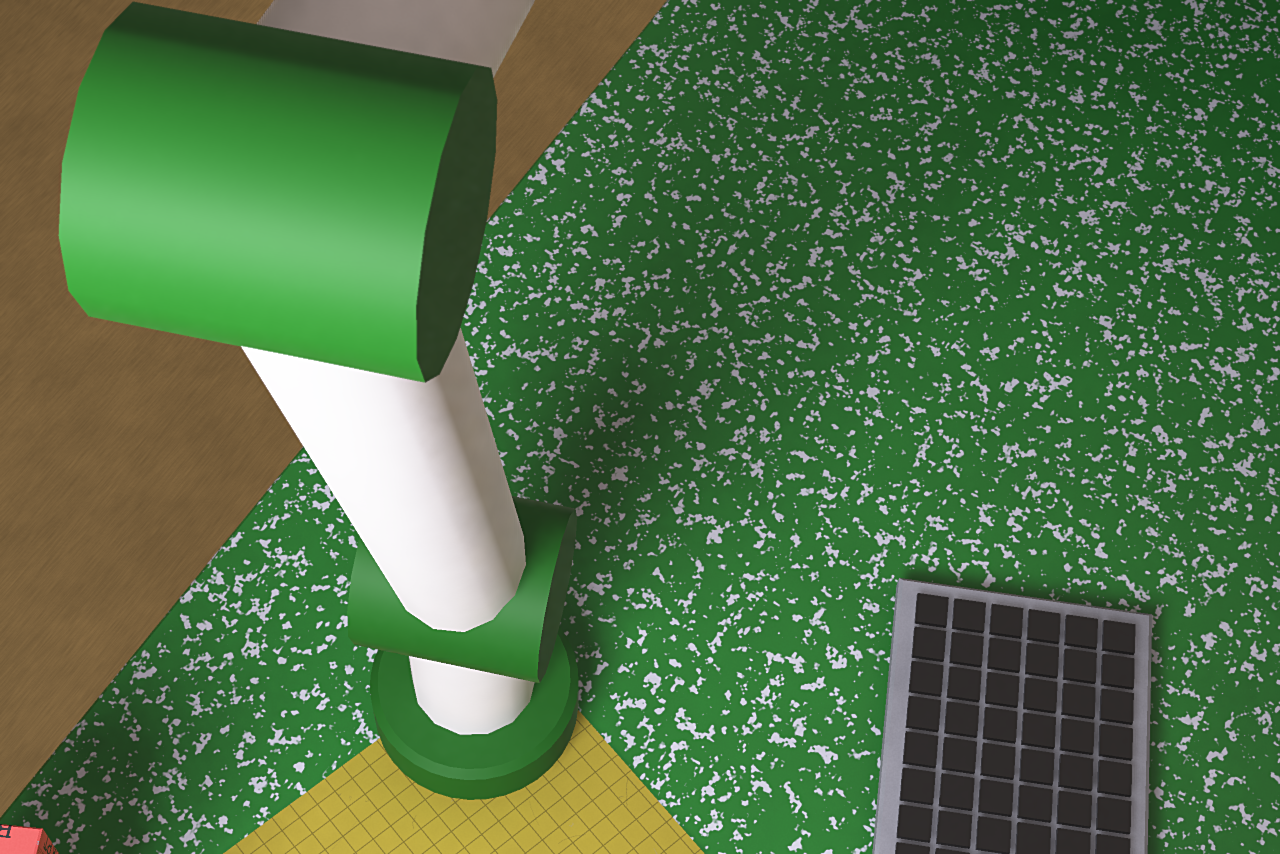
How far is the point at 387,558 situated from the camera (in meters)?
0.747

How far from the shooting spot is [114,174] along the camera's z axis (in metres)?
0.456

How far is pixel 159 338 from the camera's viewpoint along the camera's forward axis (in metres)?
1.847

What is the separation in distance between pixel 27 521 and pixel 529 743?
2.980ft

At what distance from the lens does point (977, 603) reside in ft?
3.417

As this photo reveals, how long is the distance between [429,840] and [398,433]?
441 millimetres

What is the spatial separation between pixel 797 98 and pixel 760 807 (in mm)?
445

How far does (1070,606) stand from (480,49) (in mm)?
604

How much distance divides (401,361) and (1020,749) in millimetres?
609

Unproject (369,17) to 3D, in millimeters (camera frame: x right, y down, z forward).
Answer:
(-66, -100, 501)

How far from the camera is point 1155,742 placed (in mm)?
1025

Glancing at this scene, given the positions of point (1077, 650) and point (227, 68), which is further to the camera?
point (1077, 650)

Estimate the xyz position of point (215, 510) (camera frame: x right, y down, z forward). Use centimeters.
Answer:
(-36.5, 7.2, 176.1)

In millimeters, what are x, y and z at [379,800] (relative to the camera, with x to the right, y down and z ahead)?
(-127, 181, 995)

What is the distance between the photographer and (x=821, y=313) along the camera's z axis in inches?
45.21

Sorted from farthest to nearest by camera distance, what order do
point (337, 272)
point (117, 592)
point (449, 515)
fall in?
point (117, 592) > point (449, 515) > point (337, 272)

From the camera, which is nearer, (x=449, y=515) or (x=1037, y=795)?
(x=449, y=515)

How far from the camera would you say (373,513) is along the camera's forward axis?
0.675 meters

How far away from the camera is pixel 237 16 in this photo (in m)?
2.041

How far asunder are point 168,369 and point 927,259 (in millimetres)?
884

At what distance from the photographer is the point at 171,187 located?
0.455 m

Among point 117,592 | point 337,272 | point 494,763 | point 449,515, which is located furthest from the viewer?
point 117,592
